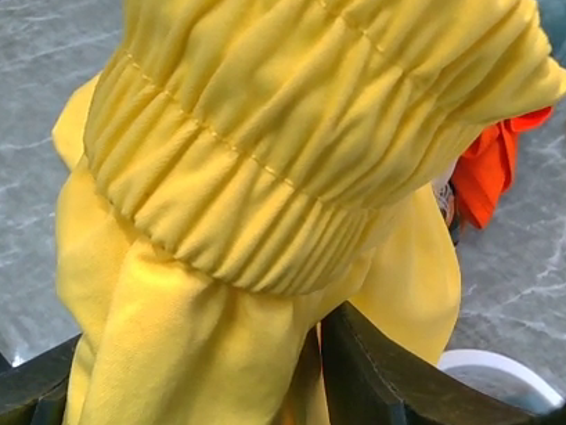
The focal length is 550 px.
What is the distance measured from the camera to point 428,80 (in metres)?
0.090

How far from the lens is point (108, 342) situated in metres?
0.087

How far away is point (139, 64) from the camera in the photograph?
0.093 meters

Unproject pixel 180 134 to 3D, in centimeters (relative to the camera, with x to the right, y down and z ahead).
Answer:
(-1.7, -1.3, 9.0)

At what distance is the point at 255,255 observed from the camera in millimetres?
93

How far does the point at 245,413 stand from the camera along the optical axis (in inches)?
3.92

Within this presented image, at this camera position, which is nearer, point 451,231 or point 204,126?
point 204,126

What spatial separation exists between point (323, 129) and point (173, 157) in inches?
0.98

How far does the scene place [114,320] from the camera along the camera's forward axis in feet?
0.288

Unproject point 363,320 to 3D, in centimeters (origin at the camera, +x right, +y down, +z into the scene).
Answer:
(1.7, 2.3, 11.8)

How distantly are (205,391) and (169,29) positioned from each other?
0.205ft

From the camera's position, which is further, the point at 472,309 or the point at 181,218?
the point at 472,309

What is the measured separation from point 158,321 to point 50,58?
21.64 inches

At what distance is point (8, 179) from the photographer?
0.500 meters

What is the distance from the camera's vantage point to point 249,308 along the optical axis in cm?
9.8

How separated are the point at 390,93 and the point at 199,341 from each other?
5.2 cm

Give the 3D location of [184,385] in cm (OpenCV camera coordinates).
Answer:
(-1.7, 3.0, 9.2)

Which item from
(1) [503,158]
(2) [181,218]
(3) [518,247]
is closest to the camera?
(2) [181,218]

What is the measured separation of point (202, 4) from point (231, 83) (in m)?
0.013

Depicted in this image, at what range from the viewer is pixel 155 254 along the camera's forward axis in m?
0.091

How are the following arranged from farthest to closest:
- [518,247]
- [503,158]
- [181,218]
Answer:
[518,247] > [503,158] > [181,218]

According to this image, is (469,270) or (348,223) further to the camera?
(469,270)
